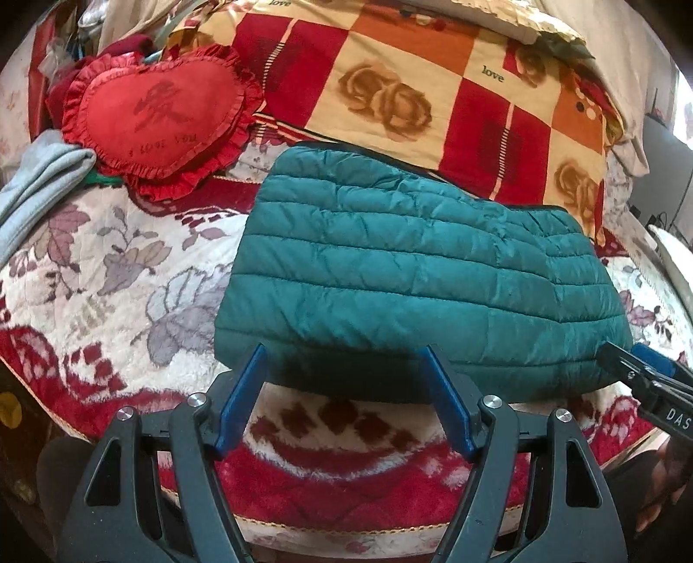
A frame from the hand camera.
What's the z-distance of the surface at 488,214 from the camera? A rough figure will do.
26 cm
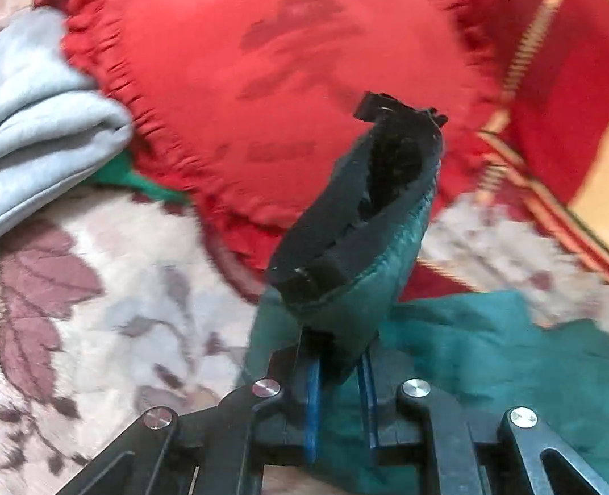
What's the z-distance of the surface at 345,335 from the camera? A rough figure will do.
8 cm
